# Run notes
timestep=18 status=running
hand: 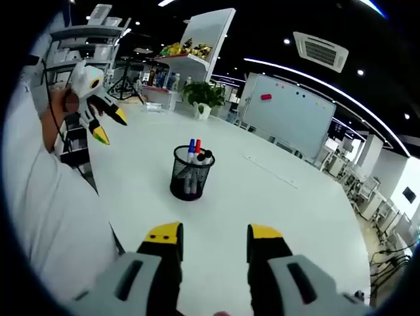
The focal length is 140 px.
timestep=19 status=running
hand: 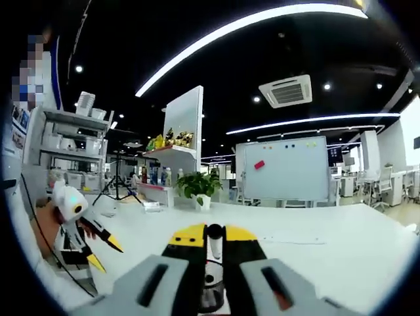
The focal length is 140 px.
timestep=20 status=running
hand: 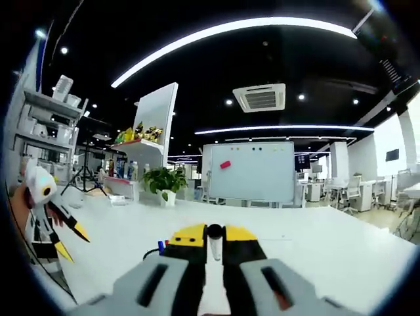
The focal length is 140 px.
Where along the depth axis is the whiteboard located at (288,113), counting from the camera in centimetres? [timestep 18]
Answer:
118.6 centimetres.
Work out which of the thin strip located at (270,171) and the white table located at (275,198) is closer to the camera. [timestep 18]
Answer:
The white table.
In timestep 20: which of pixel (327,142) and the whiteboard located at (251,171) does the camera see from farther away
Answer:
Pixel (327,142).
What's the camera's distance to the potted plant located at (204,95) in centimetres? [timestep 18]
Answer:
94.5 centimetres.
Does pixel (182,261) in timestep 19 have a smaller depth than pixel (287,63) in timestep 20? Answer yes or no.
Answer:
Yes.
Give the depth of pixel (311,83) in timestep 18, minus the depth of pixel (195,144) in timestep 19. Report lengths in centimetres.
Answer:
186.3 centimetres.
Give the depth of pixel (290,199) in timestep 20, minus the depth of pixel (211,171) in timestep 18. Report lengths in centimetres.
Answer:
72.6 centimetres.
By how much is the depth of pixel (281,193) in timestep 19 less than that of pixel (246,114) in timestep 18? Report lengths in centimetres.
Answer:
23.2 centimetres.
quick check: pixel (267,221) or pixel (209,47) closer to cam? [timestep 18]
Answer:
Pixel (267,221).
